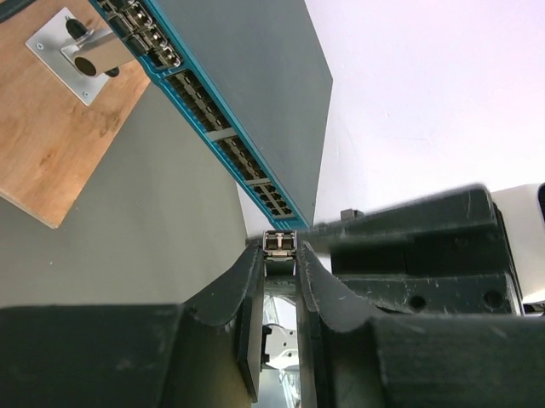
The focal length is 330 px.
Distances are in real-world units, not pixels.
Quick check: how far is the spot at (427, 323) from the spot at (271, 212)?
34.5 cm
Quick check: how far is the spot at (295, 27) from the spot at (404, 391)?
45.9 cm
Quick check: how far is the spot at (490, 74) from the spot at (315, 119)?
44.2 cm
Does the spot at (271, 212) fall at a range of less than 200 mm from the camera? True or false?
false
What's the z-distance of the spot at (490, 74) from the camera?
65.2 cm
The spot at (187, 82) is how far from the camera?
24.7 cm
